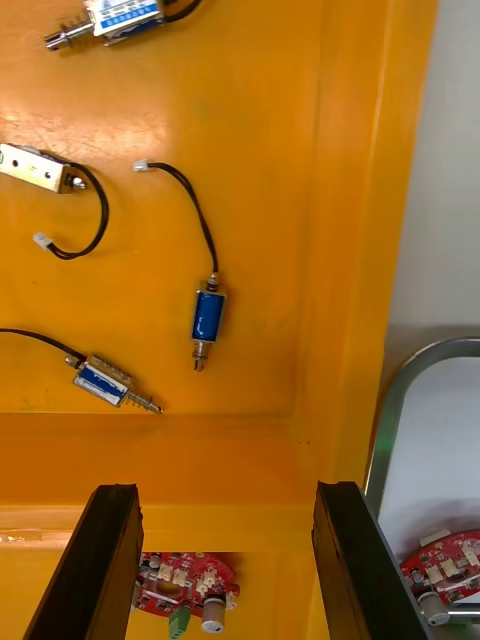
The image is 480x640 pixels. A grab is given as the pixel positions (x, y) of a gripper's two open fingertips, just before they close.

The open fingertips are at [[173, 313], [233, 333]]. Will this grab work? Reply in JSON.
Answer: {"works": true}

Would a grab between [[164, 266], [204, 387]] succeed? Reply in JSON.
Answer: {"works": false, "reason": "slips"}

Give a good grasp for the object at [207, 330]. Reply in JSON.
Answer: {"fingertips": [[172, 317], [238, 328]]}

